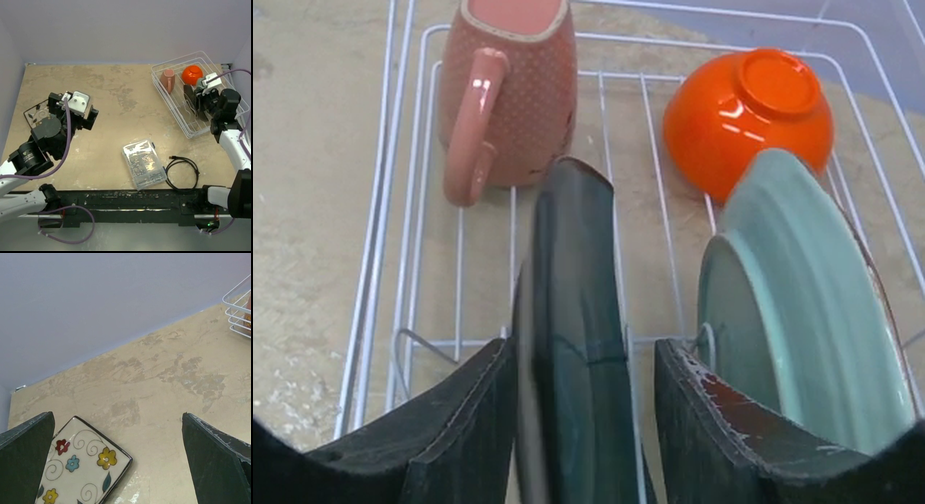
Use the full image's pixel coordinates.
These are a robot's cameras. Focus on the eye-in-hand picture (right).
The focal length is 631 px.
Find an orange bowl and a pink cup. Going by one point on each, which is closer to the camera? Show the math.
Orange bowl: at (746, 115), depth ~ 36.5 cm
Pink cup: at (509, 74), depth ~ 30.0 cm
Depths: 30.0 < 36.5
Closer: pink cup
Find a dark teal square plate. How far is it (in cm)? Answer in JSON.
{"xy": [578, 315], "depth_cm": 15.0}
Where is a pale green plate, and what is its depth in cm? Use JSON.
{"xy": [801, 315], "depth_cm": 17.6}
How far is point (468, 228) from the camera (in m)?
0.377
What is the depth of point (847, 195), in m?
0.443
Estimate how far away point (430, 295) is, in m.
0.352
